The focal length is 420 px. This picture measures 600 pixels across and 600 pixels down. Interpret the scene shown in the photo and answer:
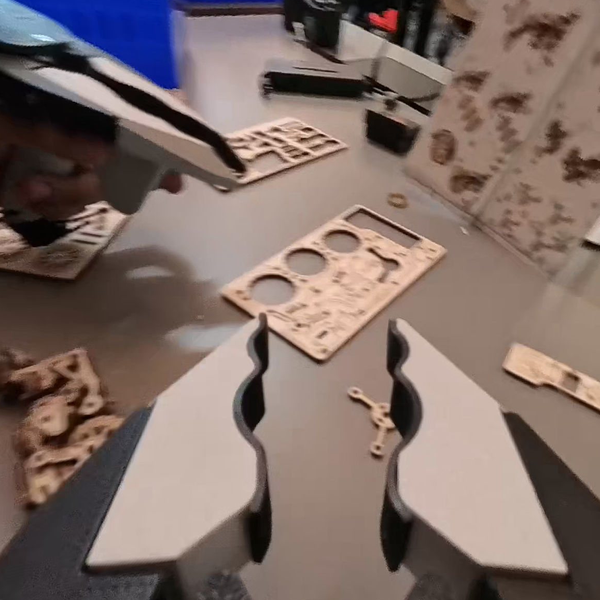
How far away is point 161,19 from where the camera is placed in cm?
50.1

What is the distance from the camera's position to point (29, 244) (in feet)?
1.027

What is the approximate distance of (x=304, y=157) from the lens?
45.6 centimetres

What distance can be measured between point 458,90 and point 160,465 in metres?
0.393

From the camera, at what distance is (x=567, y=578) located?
2.08 inches

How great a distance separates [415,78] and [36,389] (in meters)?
0.673

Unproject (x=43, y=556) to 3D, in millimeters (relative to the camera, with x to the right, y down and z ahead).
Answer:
(-39, 39, 61)

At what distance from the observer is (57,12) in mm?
491

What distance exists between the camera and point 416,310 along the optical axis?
29.3 centimetres

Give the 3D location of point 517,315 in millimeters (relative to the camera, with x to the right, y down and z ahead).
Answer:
(159, 14, 293)

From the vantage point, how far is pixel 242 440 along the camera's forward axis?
0.082 m

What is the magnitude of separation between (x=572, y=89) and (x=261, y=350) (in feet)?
1.090

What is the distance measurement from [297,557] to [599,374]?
0.225 m

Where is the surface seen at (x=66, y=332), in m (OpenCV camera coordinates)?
(-0.139, 0.023, 0.262)

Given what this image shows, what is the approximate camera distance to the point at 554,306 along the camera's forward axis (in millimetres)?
302

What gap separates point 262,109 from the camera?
54.3 centimetres
